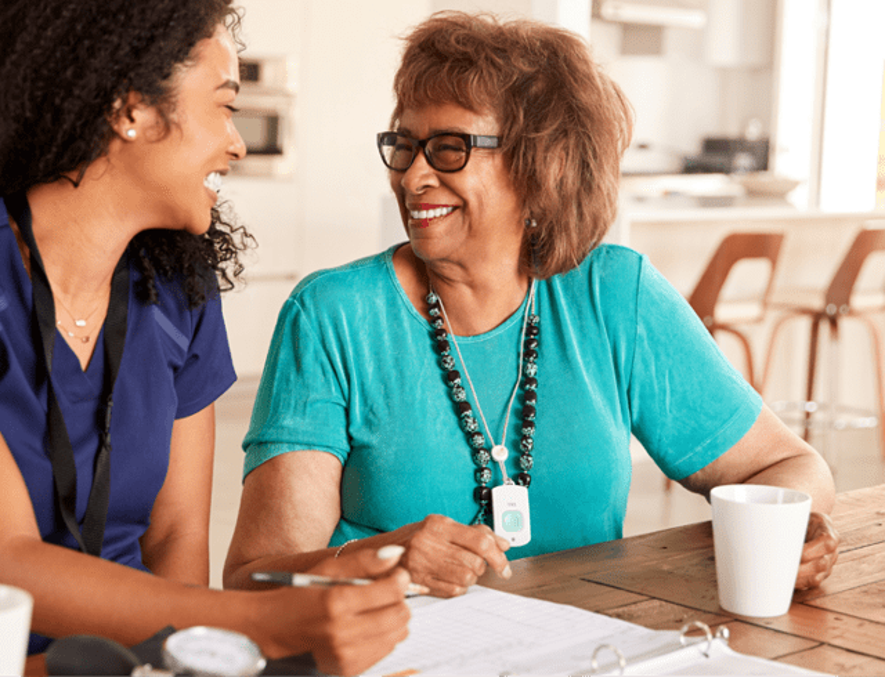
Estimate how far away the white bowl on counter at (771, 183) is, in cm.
557.4
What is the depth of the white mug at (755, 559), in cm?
140.1
